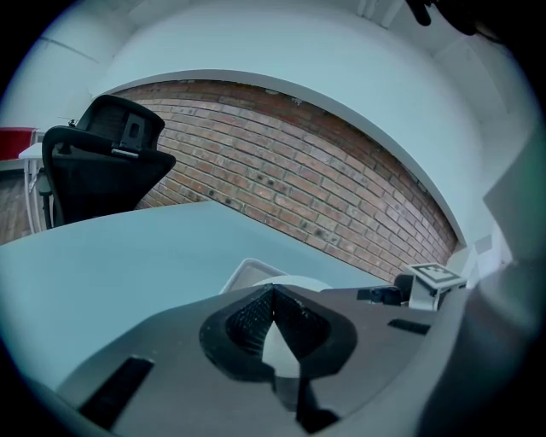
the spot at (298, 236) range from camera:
68.4 centimeters.
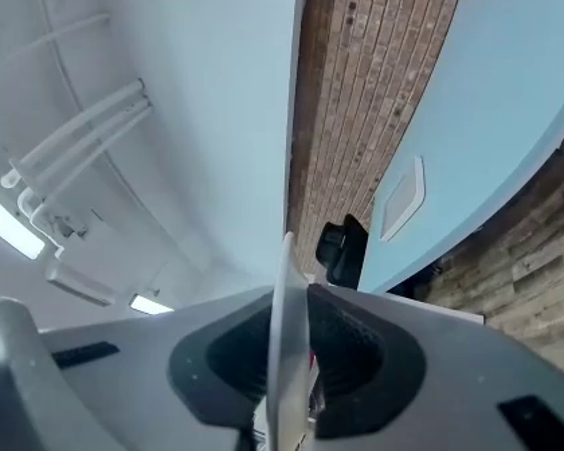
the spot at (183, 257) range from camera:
369.8 centimeters.
